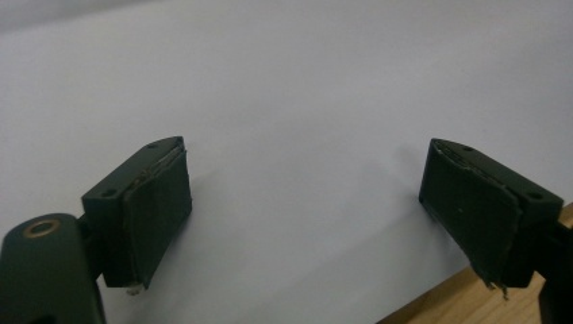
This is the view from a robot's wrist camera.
point column 296, row 232 distance from lens:
10 cm
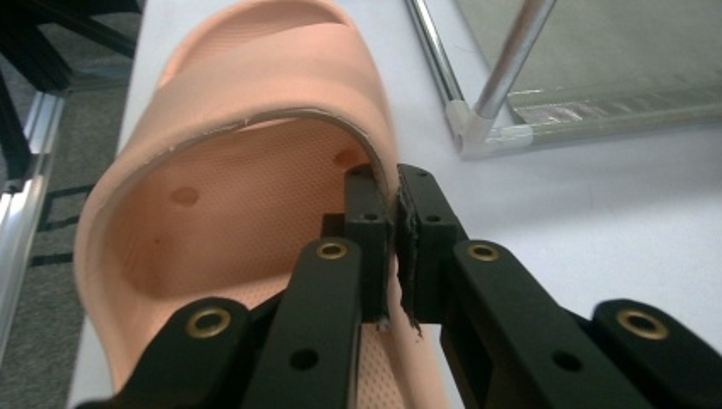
point column 26, row 45 distance from lens:
95 cm
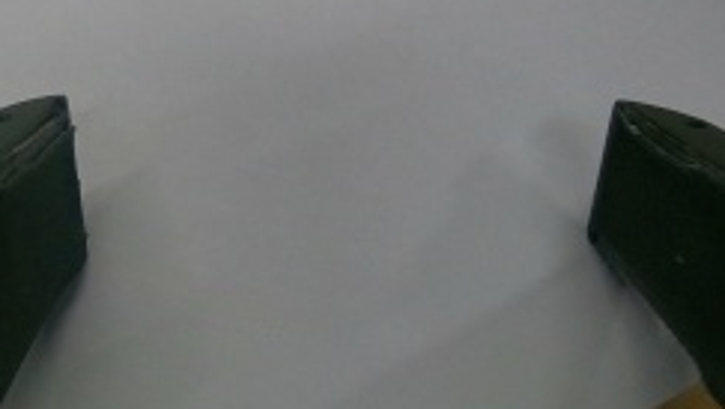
point column 353, row 300 distance from lens:
10 cm
